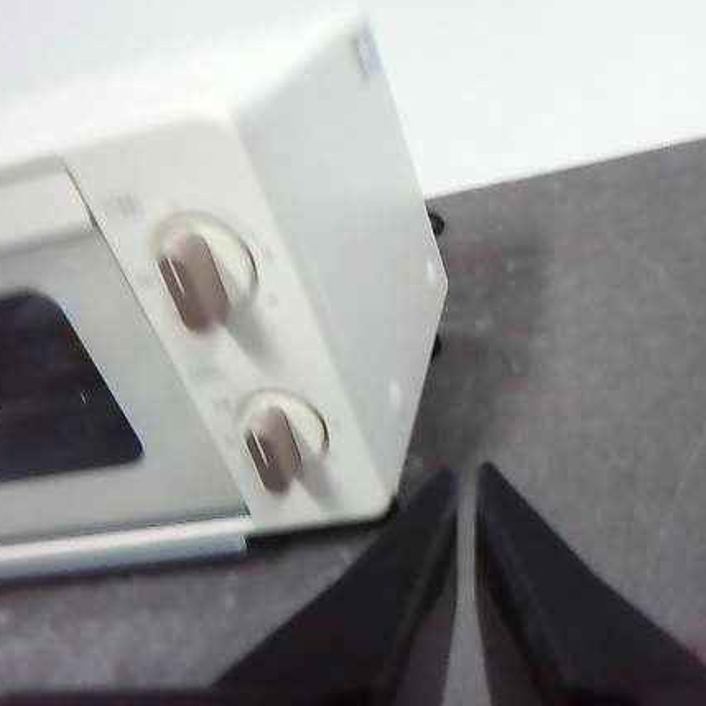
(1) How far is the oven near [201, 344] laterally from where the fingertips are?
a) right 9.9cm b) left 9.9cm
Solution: b
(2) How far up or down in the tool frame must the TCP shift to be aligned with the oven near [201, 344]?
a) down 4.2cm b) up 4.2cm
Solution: a
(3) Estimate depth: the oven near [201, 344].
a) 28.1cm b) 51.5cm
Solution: a
